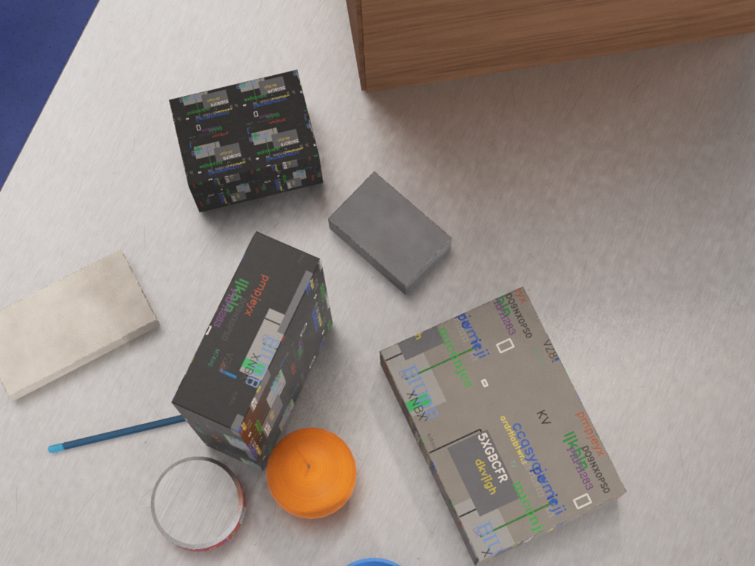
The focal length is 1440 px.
Input: Check: the can @ x=198, y=503 nearer than 0.7 m to camera? Answer yes or no.
Output: No.
Input: How far does the camera sit from the box @ x=500, y=425?
Output: Around 1.31 m.
Input: Less than 2 m between the lens and the pencil @ x=116, y=433? Answer yes or no.
Output: Yes.
Input: Estimate the distance between the camera and the spot at pixel x=200, y=469.
Output: Around 1.33 m.
Input: From the camera, how far is the spot at pixel x=189, y=348?
Output: Around 1.39 m.
Input: how far away is the spot at pixel x=166, y=201 from the camera in this shot
Output: Around 1.43 m.
Input: How far from the camera would you say the spot at pixel x=338, y=15 is?
Output: Around 1.49 m.
